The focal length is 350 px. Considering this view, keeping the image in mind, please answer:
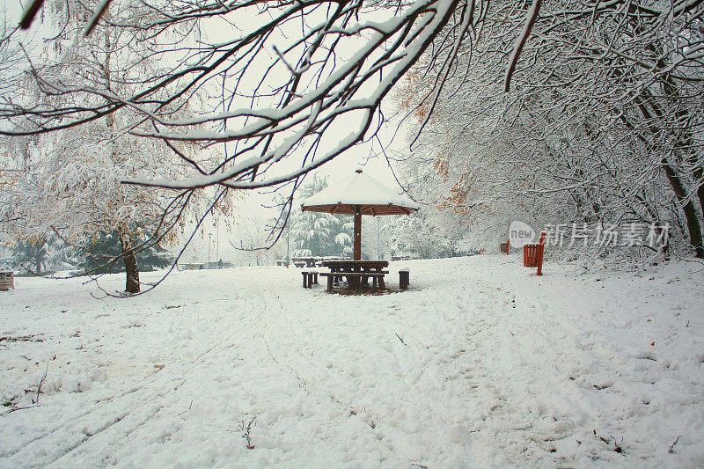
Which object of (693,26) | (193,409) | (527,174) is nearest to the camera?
(193,409)

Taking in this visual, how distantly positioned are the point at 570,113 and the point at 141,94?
5.62 m

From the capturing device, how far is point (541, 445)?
2494 millimetres

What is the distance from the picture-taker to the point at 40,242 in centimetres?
924

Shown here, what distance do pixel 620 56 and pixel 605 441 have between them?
3600mm

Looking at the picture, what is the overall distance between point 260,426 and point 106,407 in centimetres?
140

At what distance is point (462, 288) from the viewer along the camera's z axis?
8297 mm

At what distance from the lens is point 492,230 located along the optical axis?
58.7 feet

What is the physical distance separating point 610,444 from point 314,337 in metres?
3.47

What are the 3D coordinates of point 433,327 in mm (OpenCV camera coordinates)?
(1200, 1375, 5227)

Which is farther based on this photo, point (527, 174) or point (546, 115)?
point (527, 174)

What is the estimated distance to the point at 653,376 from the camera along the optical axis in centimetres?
327

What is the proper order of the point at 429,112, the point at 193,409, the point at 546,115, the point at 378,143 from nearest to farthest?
1. the point at 429,112
2. the point at 378,143
3. the point at 193,409
4. the point at 546,115

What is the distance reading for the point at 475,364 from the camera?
395cm

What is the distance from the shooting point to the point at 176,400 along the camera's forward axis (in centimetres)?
311

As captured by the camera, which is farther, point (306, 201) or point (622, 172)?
point (306, 201)

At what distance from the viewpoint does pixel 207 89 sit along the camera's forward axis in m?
10.3

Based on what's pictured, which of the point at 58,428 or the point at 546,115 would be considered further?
the point at 546,115

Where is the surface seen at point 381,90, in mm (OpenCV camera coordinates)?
(126, -616, 1514)

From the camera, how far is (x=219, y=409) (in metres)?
2.95

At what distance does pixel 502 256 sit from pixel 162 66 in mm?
17218

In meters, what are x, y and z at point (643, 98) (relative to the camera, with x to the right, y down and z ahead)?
(4.39, -2.04, 5.33)

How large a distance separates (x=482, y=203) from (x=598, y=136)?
654 centimetres
